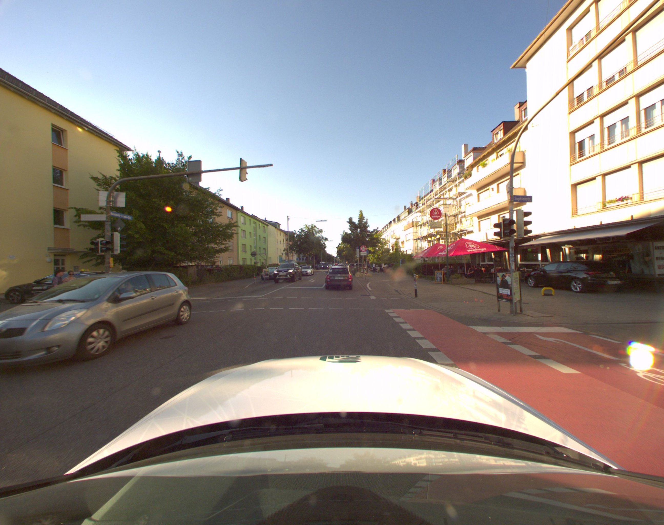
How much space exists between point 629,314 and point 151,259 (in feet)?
77.9

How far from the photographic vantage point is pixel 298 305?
9.25m

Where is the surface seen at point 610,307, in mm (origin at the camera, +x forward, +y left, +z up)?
(7846, -8639, -1449)

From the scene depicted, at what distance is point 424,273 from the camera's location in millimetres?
22205

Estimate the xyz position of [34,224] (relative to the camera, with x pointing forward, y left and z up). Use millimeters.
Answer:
(15341, 18648, 2206)

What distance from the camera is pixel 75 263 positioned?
17.6 meters

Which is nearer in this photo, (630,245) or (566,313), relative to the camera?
(566,313)

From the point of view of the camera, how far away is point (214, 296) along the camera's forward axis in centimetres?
1384

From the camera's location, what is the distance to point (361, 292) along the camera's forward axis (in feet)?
47.0

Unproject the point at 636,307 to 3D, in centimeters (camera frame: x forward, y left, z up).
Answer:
(783, -946, -143)

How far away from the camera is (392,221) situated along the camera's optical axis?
68.4 metres

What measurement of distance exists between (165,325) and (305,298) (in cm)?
555

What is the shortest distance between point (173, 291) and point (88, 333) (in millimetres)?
2128

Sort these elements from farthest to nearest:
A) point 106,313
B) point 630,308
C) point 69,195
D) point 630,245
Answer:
point 69,195 → point 630,245 → point 630,308 → point 106,313

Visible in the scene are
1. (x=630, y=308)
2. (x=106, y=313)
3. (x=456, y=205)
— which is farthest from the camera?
(x=456, y=205)

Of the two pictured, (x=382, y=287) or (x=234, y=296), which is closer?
(x=234, y=296)

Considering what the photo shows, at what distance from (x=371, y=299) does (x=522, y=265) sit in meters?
16.0

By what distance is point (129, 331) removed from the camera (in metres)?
5.05

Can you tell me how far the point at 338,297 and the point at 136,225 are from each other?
13298mm

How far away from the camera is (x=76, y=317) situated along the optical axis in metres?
4.35

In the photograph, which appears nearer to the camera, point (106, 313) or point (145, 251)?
point (106, 313)

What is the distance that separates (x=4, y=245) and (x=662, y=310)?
2913 centimetres

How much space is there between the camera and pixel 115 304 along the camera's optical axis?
4778mm
